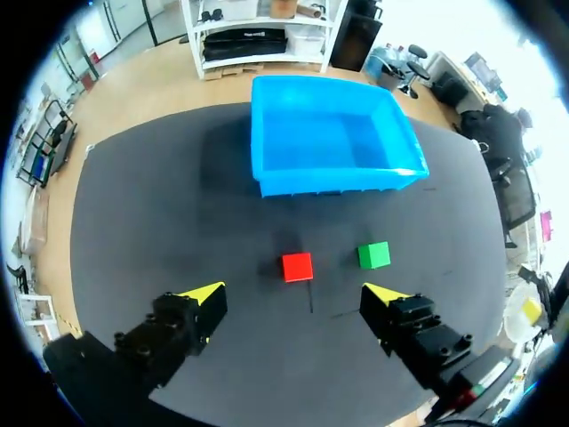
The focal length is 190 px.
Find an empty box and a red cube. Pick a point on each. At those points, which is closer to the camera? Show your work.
Empty box: pixel (329, 134), depth: about 27.3 cm
Red cube: pixel (297, 267), depth: about 19.5 cm
Comparison: 19.5 < 27.3
Answer: red cube
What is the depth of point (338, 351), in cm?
20.0
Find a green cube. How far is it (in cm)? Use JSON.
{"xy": [373, 254], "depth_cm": 20.8}
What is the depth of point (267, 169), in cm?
24.6
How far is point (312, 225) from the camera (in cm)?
23.7
